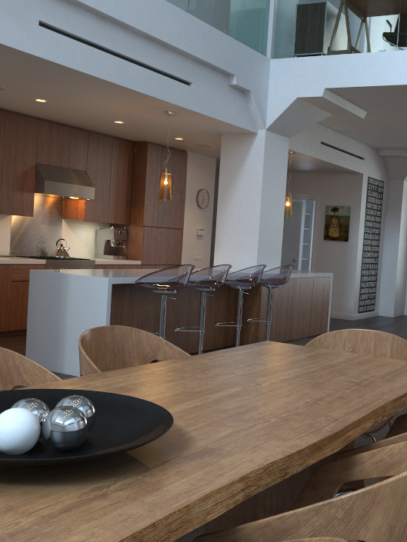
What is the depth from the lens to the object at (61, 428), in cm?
151.1
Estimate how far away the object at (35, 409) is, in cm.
157.6
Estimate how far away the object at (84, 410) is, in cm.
161.2
